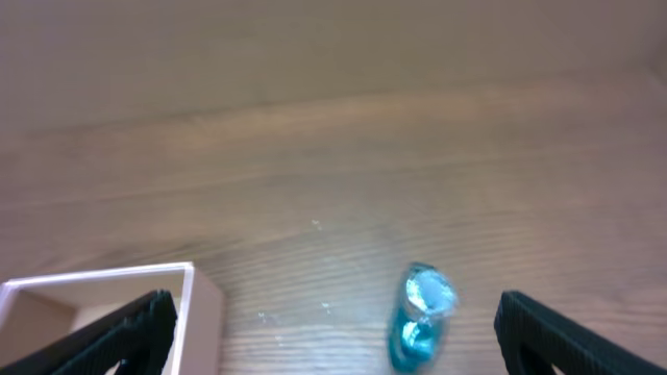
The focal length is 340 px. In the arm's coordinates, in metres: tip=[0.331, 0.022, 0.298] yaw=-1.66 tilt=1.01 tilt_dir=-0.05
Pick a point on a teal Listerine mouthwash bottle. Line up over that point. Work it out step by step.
Teal Listerine mouthwash bottle: at (427, 298)
Spot straight below the gripper: below the picture
Offset right in the picture ~ 0.057 m
Offset up in the picture ~ 0.037 m
Picture right, in the arm's axes = (cos(yaw), sin(yaw)) = (cos(-1.66), sin(-1.66)) = (-0.089, -0.996)
Picture up, in the arm's axes = (-sin(yaw), cos(yaw)) = (0.996, -0.089)
Move = offset right * picture right + offset up * picture up = 0.057 * (-0.089, -0.996) + 0.037 * (0.996, -0.089) = (0.032, -0.060) m
New position = tip + move = (0.331, 0.022) + (0.032, -0.060) = (0.363, -0.038) m
Distance to move = sqrt(0.032**2 + (-0.060)**2) = 0.068 m
Lined up before the move (within 0.02 m)? 0.068 >= 0.02, so no
